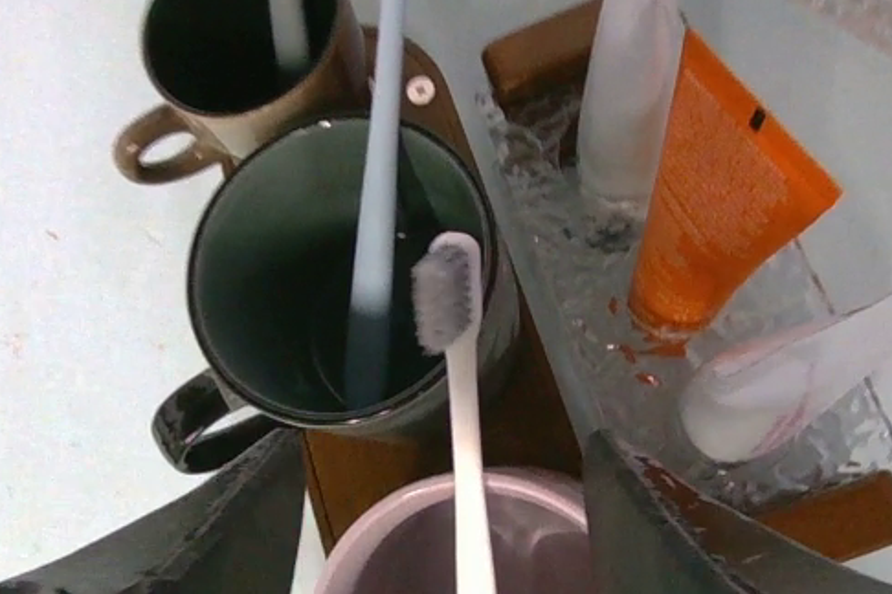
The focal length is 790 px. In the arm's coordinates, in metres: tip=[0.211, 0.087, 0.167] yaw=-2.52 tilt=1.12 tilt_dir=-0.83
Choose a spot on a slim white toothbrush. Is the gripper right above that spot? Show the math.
Slim white toothbrush: at (446, 274)
Where the gripper would land: (489, 466)
Offset right in the picture ≈ 0.000 m
Offset up in the picture ≈ 0.034 m
Picture right, in the arm's axes = (cos(yaw), sin(yaw)) = (cos(-2.52), sin(-2.52)) = (-0.813, -0.582)
Picture up, in the arm's axes = (-sin(yaw), cos(yaw)) = (0.582, -0.813)
Move = offset right * picture right + offset up * picture up = 0.000 * (-0.813, -0.582) + 0.034 * (0.582, -0.813) = (0.020, -0.028) m
Target = tip + move = (0.211, 0.087) + (0.020, -0.028) = (0.231, 0.059) m
Distance to move = sqrt(0.020^2 + (-0.028)^2) = 0.034 m
Lined up (within 0.02 m)? 0.034 >= 0.02, so no
